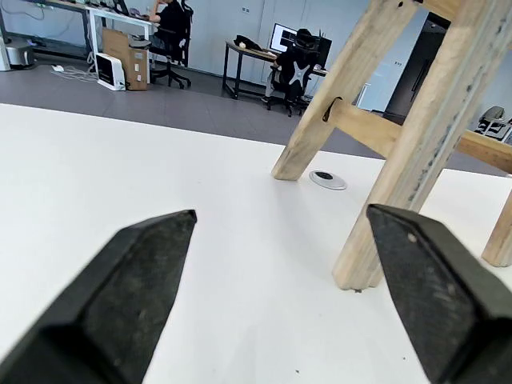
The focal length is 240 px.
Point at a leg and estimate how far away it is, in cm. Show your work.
Position in the image: (374, 35)
Edges: (325, 76), (355, 97)
Apparent span = √((355 − 325)² + (97 − 76)²) = 37 px
Actual span ≈ 4.6 cm
Distance = focal length × actual span ÷ apparent span = 240 × 4.6 ÷ 37 = 29.8 cm
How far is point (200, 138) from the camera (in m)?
0.413
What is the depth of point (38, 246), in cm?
17.5
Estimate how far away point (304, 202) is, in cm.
33.8
